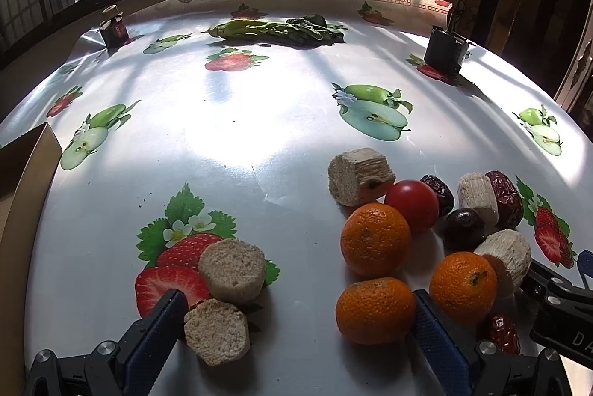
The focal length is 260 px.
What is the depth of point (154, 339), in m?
0.076
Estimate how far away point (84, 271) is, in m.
0.115
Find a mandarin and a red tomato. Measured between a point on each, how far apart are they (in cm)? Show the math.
Mandarin: at (375, 236), depth ≈ 10.6 cm
Red tomato: at (413, 199), depth ≈ 12.1 cm
Gap across the image ≈ 3.0 cm
Depth gap = 12.1 - 10.6 = 1.5 cm
Straight-line distance = √(gap across the image² + depth gap²) = √(3.0² + 1.5²) = 3.4 cm
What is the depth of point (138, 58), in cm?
29.8
